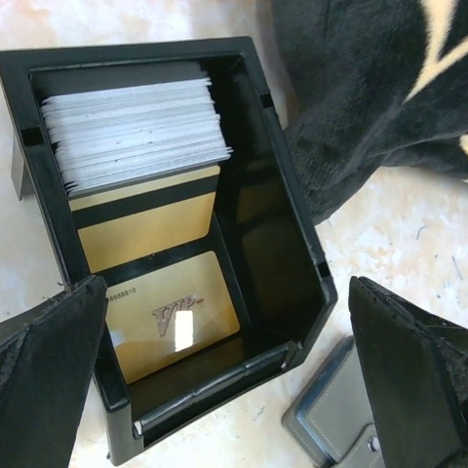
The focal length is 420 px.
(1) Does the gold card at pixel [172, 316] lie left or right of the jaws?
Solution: left
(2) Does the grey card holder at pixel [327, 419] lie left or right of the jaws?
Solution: right
